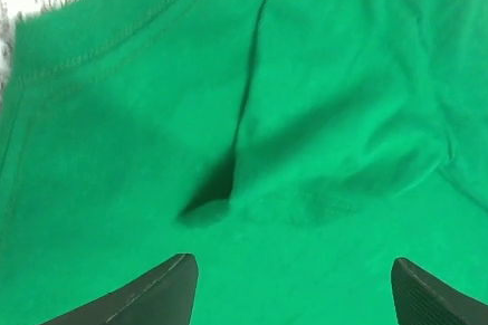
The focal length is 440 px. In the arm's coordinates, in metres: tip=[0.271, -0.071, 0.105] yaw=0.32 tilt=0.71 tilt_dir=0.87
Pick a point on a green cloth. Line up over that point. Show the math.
Green cloth: at (300, 113)
Where the gripper would land: (184, 174)
Gap right in the image ≈ 0.065 m
Gap up in the image ≈ 0.019 m
Image right, in the arm's axes = (cos(yaw), sin(yaw)) = (cos(0.32), sin(0.32)) = (0.949, 0.315)
Image up, in the arm's axes = (-sin(yaw), cos(yaw)) = (-0.315, 0.949)
Move = gap right · image right + gap up · image up = 0.065 · (0.949, 0.315) + 0.019 · (-0.315, 0.949) = (0.056, 0.039) m
Goal = tip + move = (0.271, -0.071) + (0.056, 0.039) = (0.327, -0.032) m
Length of the move = √(0.056² + 0.039²) = 0.068 m
Lined up already (within 0.02 m)? 0.068 ≥ 0.02, so no
